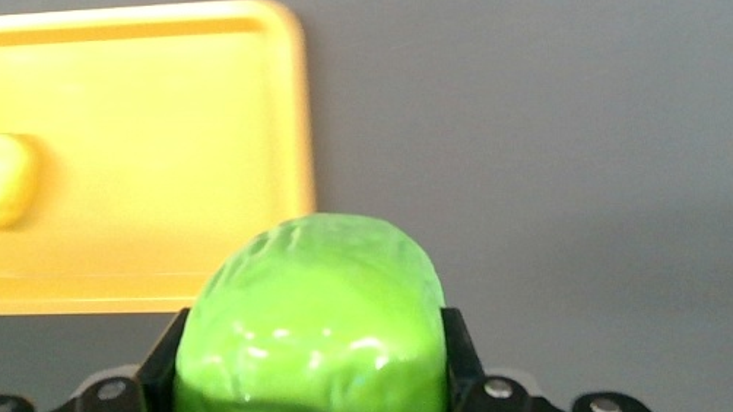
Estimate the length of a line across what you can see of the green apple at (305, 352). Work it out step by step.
Actual span ≈ 5.9 cm
Opposite edges: (177, 352), (444, 352)
Span in the image = 444 − 177 = 267 px
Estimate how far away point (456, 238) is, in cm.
49.4
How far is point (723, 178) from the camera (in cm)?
47.5
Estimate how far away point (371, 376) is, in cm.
11.3
